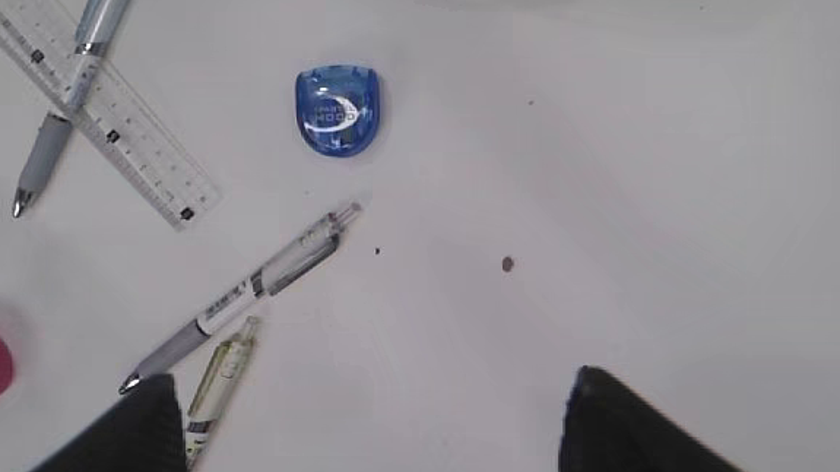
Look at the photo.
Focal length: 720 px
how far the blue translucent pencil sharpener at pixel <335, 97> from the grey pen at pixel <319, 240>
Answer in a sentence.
A straight line from the blue translucent pencil sharpener at pixel <335, 97> to the grey pen at pixel <319, 240> would be 2.6in long.
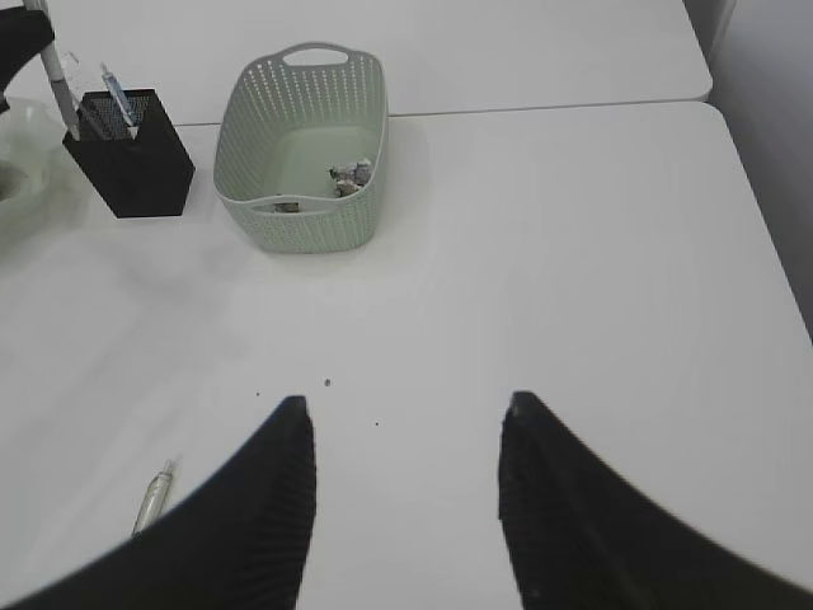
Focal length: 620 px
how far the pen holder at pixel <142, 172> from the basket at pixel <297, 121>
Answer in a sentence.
A straight line from the pen holder at pixel <142, 172> to the basket at pixel <297, 121> would be 7.2in long.
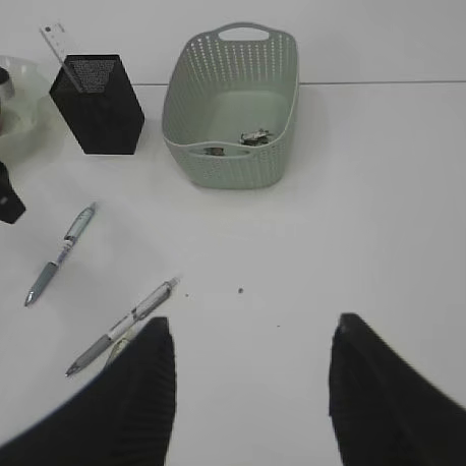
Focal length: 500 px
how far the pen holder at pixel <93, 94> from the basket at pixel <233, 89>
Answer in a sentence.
A straight line from the pen holder at pixel <93, 94> to the basket at pixel <233, 89> would be 8.3in long.
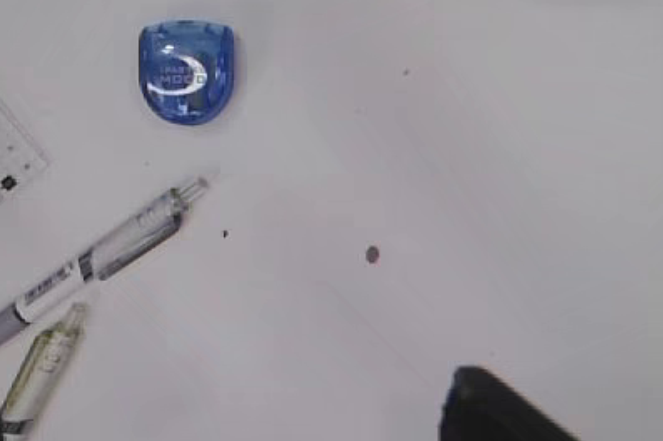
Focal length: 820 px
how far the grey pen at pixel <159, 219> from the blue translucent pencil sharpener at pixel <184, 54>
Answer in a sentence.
A straight line from the grey pen at pixel <159, 219> to the blue translucent pencil sharpener at pixel <184, 54> would be 2.6in long.
